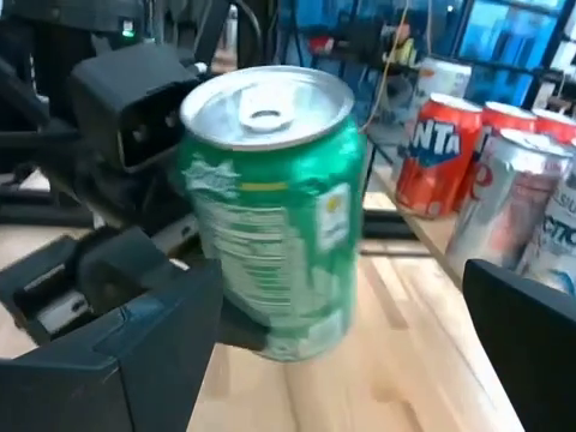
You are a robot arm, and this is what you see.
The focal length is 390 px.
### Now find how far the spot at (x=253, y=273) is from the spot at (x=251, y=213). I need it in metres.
0.026

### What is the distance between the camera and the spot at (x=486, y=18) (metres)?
3.881

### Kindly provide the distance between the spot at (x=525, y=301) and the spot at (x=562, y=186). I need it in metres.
0.215

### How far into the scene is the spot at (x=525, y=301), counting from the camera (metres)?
0.077

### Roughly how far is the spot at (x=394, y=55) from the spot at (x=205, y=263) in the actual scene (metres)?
4.158

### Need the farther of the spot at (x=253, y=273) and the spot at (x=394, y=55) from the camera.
spot at (x=394, y=55)

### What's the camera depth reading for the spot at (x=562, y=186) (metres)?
0.242

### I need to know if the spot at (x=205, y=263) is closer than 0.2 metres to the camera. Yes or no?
yes

